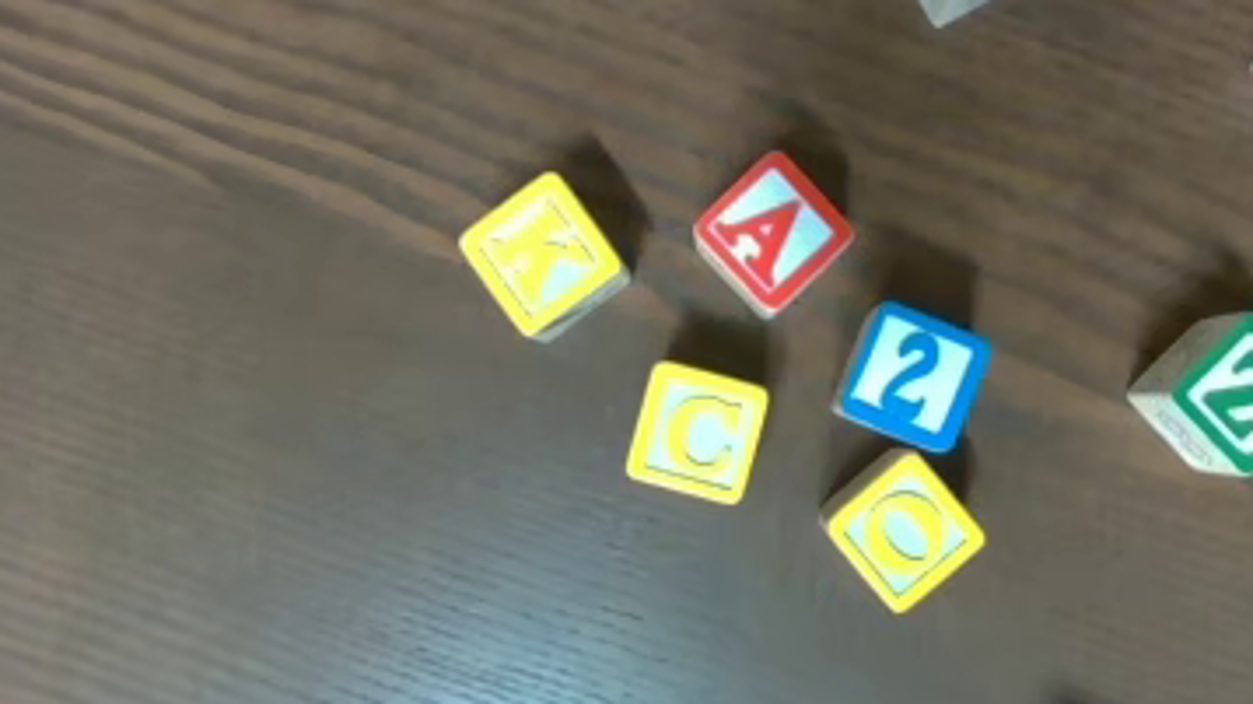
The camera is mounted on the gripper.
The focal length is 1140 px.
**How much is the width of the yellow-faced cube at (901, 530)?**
2.8 cm

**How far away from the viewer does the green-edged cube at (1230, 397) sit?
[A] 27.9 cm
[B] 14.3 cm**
A

